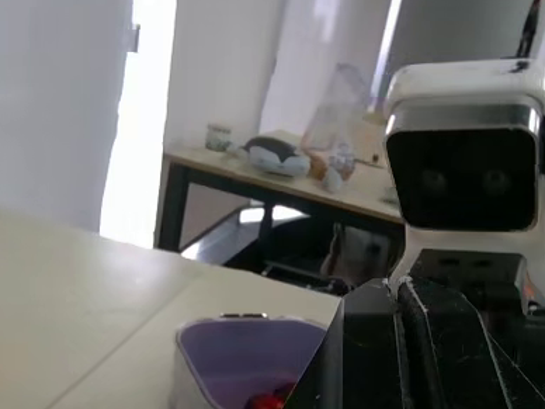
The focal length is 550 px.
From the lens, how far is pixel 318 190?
1.425 meters

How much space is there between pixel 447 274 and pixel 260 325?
1.139ft

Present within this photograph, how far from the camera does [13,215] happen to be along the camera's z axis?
32.68 inches

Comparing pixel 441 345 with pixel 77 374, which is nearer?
pixel 441 345

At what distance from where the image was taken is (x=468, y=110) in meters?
0.140

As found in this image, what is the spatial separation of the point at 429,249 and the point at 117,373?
0.394 m

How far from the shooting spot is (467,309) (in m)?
0.073

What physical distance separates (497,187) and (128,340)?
473 mm

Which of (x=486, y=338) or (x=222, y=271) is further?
(x=222, y=271)

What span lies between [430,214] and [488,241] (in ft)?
0.068

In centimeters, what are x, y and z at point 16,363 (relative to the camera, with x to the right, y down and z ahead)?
(-21.6, 13.5, 48.5)

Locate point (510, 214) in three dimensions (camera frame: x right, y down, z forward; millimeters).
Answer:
(70, 3, 156)

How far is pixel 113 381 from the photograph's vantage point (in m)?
0.483

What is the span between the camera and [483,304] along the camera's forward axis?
0.502 ft

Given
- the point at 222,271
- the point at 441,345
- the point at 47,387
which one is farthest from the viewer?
the point at 222,271

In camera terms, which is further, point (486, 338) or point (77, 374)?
point (77, 374)

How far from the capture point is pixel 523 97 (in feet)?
0.430

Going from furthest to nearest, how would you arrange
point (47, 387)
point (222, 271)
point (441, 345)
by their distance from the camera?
1. point (222, 271)
2. point (47, 387)
3. point (441, 345)

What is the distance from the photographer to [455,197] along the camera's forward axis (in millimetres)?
158

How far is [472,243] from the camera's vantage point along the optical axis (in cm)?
16.9

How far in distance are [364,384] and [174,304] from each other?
0.618 m

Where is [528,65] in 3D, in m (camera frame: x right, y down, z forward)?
(0.067, -0.037, 0.141)

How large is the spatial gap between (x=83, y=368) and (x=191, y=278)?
0.265 metres
